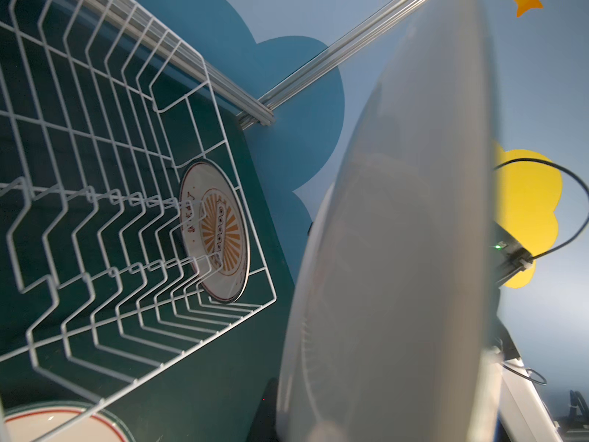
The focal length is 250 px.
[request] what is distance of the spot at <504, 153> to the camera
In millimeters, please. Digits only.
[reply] 593
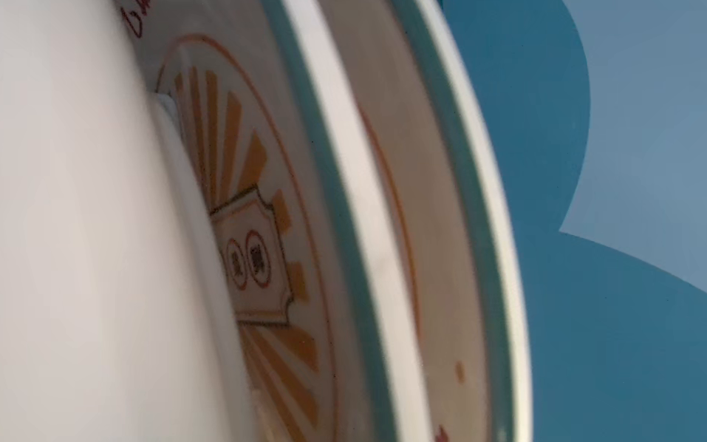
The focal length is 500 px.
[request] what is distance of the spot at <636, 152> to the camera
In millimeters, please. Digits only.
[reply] 512
